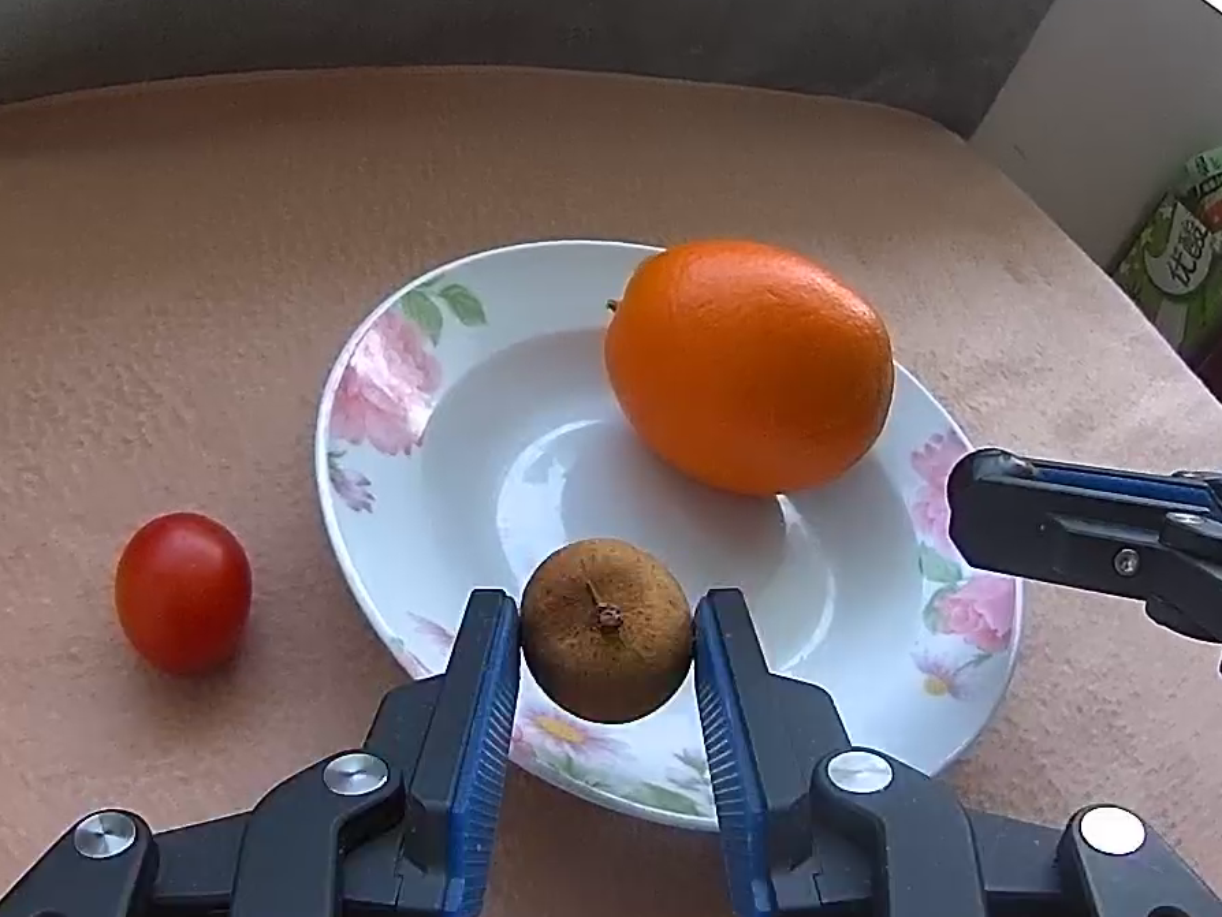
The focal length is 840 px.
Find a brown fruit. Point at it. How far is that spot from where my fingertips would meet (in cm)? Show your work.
Where the fingertips would meet: at (607, 618), depth ≈ 13.1 cm
Brown fruit: at (604, 634), depth ≈ 11.4 cm
Ahead = object depth - fingertip depth = 11.4 - 13.1 = -1.7 cm
Right of the fingertips ≈ 0.0 cm
Down from the fingertips ≈ -0.2 cm
Straight-line distance = √(ahead² + right² + down²) = √((-1.7)² + 0.0² + (-0.2)²) = 1.7 cm
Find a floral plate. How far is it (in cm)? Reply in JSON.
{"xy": [474, 443], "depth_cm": 21.2}
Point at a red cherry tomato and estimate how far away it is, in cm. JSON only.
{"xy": [186, 573], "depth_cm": 14.9}
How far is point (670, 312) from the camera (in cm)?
20.2
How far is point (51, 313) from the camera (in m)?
0.21
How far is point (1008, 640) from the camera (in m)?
0.18
